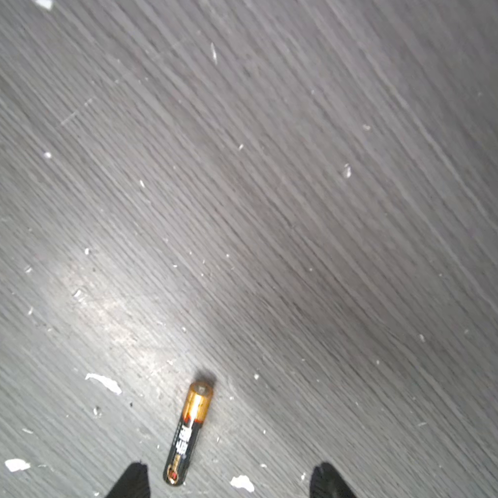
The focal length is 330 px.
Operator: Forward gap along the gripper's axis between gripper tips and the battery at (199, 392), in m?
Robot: 0.042
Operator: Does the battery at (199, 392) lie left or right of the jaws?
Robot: left
